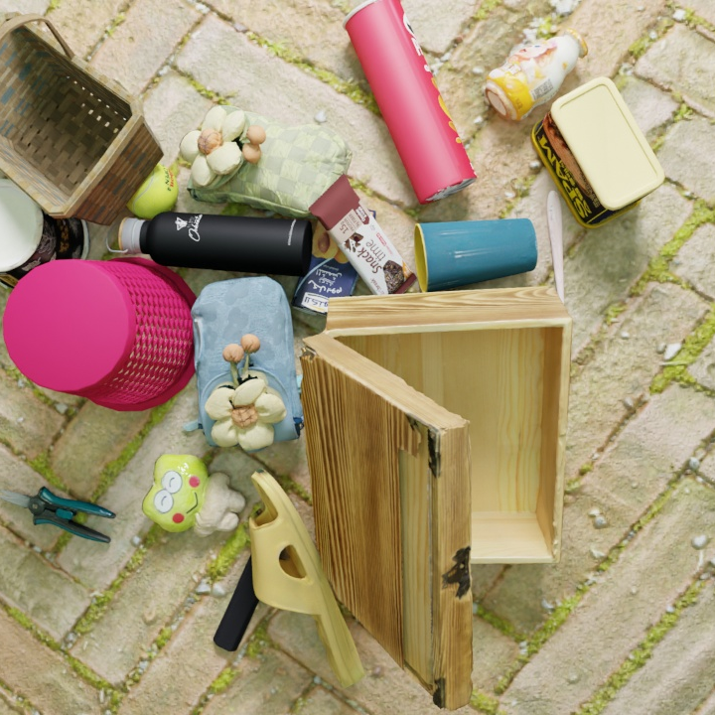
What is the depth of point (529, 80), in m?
0.958
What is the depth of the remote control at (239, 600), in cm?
105.5
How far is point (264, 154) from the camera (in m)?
0.941
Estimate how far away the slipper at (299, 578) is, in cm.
99.7
